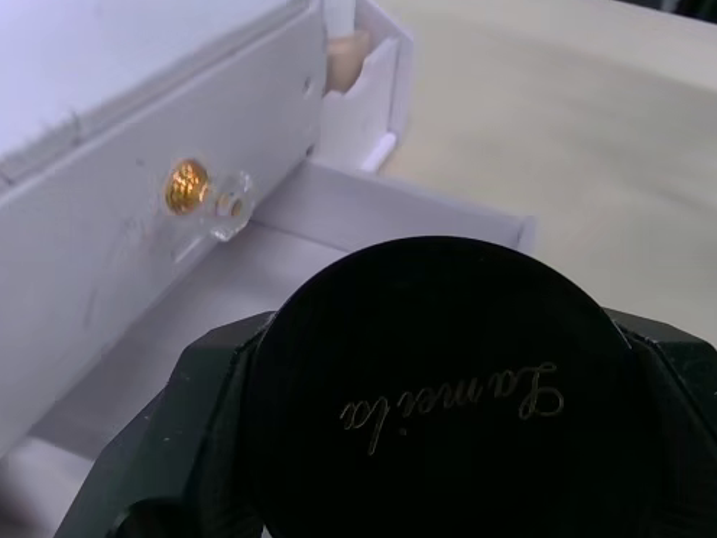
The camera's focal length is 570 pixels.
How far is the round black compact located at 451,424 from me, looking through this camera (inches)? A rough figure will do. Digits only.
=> 3
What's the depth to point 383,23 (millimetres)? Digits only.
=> 291
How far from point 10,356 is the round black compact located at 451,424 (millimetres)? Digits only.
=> 91
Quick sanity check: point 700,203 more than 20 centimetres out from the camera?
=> yes
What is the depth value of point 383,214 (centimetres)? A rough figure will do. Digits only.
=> 22
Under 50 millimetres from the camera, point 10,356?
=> no
